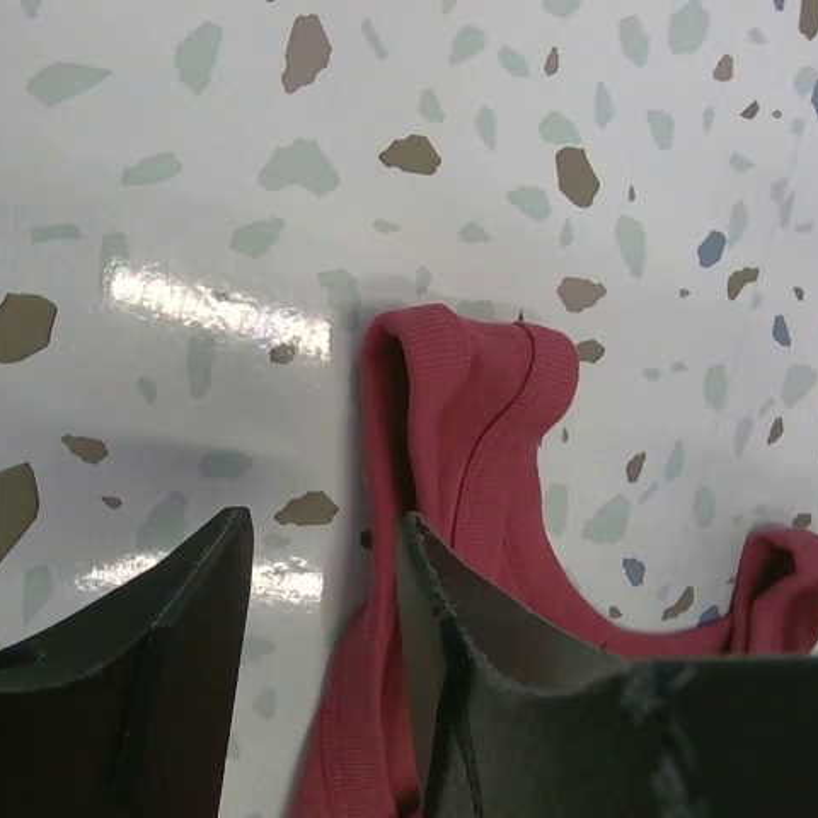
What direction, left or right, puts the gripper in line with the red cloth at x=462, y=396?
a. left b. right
b
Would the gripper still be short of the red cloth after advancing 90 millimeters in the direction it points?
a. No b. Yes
a
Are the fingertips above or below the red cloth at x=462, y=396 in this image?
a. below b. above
a
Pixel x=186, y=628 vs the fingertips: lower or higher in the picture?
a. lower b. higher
a
